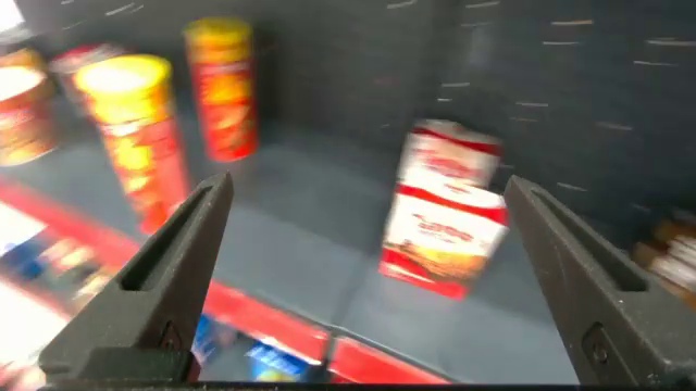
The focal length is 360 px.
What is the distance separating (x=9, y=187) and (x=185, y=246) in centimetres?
62.2

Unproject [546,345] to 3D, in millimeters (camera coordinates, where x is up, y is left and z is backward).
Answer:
(-171, -230, -403)

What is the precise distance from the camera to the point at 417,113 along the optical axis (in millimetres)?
524

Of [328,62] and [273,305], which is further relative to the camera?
[328,62]

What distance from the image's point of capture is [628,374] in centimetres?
6.7

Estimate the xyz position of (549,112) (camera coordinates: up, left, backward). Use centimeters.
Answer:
(10.9, -25.9, -44.8)

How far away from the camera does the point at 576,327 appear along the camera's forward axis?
0.274ft

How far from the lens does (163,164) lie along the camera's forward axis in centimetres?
43.0

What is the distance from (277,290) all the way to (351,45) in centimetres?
33.6

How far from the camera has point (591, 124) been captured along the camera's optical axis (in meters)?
0.441

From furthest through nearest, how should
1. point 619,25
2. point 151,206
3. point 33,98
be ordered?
point 33,98
point 151,206
point 619,25

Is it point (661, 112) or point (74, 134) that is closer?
point (661, 112)

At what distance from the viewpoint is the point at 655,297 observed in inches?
2.87

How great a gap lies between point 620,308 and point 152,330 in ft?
0.302

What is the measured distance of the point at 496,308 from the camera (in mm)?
431

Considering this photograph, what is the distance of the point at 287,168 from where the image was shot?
56.4cm

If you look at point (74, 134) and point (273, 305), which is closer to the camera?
point (273, 305)

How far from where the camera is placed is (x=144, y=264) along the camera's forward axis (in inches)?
3.17

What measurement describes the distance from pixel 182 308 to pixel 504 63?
0.454m

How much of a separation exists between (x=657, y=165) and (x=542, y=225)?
49.3cm

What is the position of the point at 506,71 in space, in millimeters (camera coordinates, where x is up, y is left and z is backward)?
(156, -196, -431)

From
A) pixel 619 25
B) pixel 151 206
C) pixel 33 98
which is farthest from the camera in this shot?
pixel 33 98
